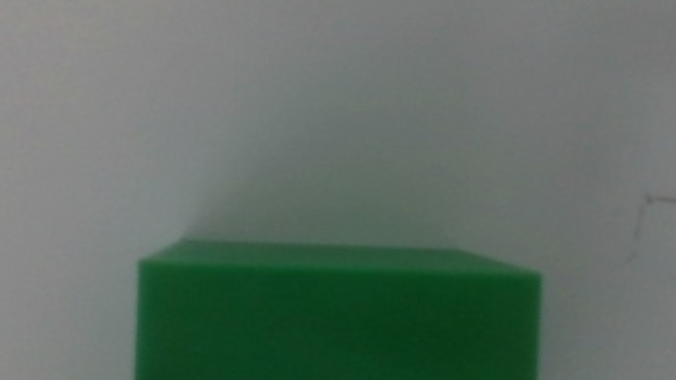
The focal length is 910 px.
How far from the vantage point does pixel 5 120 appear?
0.170 metres

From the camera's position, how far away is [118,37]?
0.172 m

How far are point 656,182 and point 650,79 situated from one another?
0.019 meters

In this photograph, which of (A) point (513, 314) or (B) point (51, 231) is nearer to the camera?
(A) point (513, 314)

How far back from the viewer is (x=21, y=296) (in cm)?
16.9

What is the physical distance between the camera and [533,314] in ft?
0.415

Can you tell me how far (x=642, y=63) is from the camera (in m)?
0.167

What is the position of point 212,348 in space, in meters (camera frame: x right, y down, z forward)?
(-0.016, 0.021, 0.118)

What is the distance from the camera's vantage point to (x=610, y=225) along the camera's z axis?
0.170 m

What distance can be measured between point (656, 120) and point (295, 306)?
86 millimetres

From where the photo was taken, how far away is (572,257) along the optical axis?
170mm

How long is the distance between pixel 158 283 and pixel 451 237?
6.7 centimetres

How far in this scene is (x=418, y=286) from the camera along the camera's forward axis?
0.395 ft

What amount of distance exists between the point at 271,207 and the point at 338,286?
5.4 centimetres

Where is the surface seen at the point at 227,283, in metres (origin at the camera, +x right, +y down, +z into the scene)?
(-0.014, 0.012, 0.118)

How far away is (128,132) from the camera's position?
17.1cm

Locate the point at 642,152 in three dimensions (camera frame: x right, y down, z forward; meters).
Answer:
(0.056, -0.007, 0.169)
